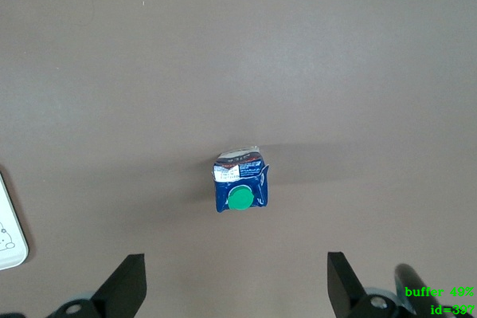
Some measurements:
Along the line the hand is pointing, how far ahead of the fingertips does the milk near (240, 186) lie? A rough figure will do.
Approx. 24 centimeters.
